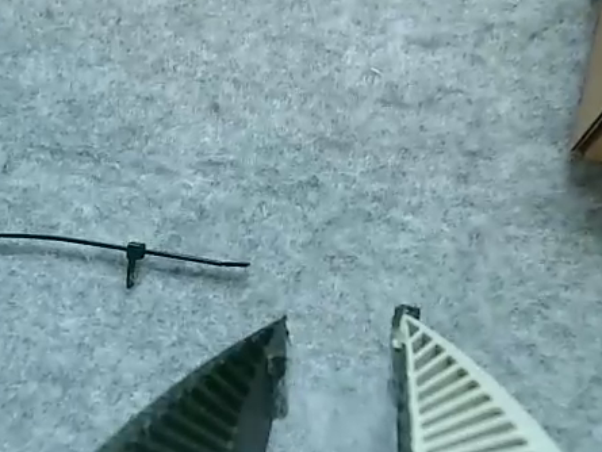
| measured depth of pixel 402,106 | 0.188 meters |
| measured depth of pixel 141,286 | 0.184 meters |
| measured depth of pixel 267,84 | 0.196 meters |
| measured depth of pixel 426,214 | 0.179 meters |
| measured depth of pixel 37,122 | 0.202 meters |
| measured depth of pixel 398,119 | 0.187 meters |
